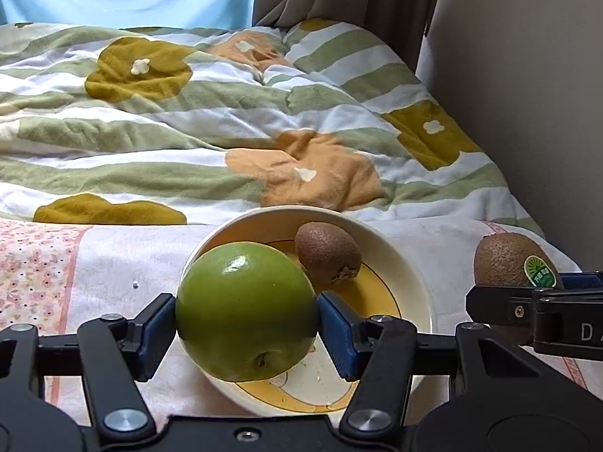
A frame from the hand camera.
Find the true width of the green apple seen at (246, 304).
about 4.7 cm
